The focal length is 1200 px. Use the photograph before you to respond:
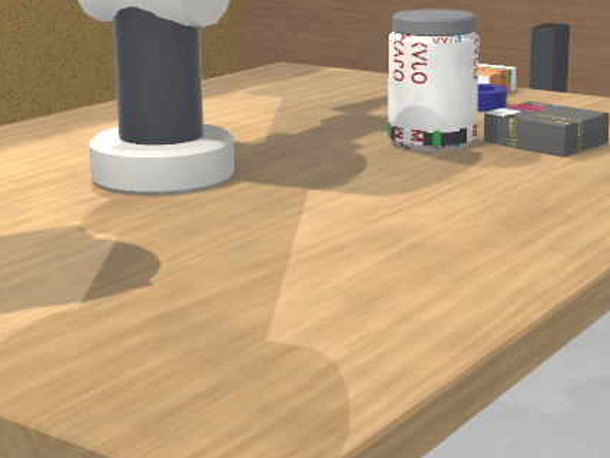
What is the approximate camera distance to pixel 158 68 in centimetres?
92.7

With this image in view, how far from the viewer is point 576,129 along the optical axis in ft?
3.402

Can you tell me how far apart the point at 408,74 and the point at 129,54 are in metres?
0.254

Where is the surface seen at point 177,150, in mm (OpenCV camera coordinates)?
(-98, -60, 927)

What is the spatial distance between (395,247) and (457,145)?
0.928ft

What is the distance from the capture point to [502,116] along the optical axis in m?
1.069

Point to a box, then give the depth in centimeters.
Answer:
[547, 127], 103.8 centimeters

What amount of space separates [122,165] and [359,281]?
0.270 meters

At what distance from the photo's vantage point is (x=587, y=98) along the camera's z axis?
1280 mm

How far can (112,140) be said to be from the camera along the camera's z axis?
96.1cm

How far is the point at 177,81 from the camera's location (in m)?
0.934

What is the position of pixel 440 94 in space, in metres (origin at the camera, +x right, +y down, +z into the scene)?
(0.118, -0.117, 1.041)

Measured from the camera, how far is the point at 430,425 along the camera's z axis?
58.4 centimetres

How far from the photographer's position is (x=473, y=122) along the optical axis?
1.068 meters
